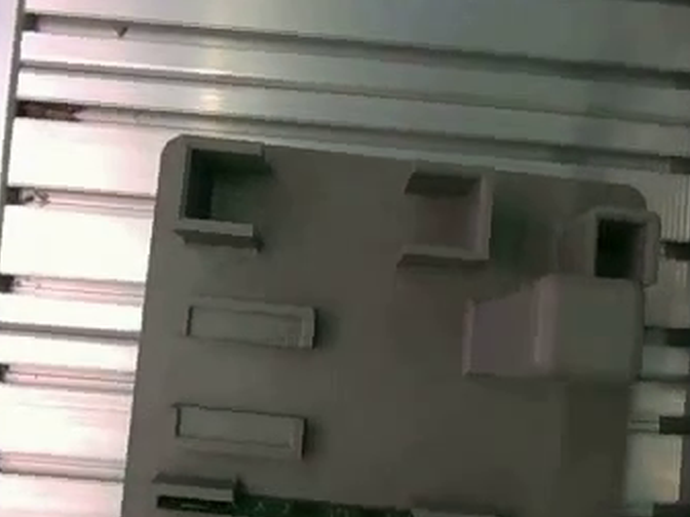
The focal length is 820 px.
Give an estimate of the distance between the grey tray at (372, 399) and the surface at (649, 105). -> Roughly 18.5 cm.
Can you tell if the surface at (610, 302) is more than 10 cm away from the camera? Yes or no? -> Yes.
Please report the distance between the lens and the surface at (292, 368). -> Roughly 35.1 cm.
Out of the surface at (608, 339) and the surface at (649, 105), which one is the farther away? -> The surface at (649, 105).
